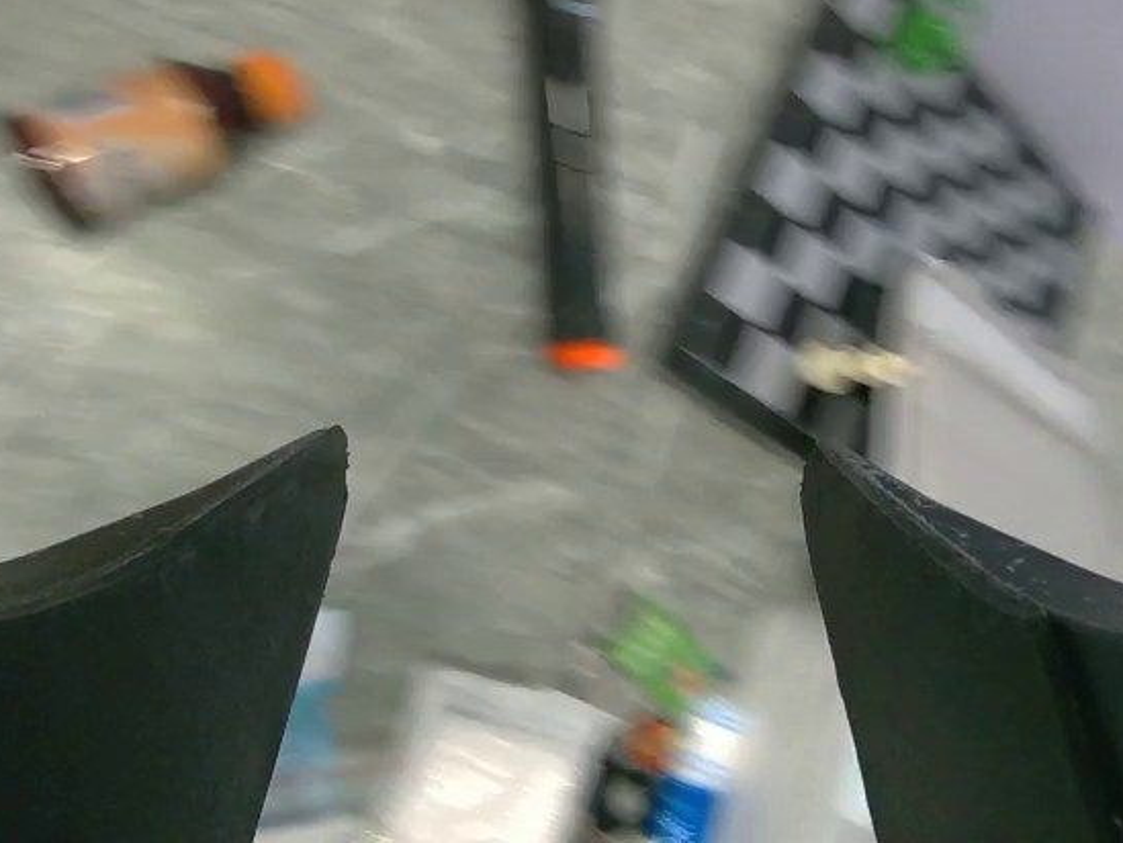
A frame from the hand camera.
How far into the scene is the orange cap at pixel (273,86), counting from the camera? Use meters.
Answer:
Roughly 0.321 m from the viewpoint.
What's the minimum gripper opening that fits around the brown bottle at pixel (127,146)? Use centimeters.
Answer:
4.5 cm, roughly.
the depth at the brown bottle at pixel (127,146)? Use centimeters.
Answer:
Roughly 27.7 cm.
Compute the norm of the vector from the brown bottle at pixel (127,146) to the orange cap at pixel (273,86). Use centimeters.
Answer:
Around 6.5 cm, point to point.
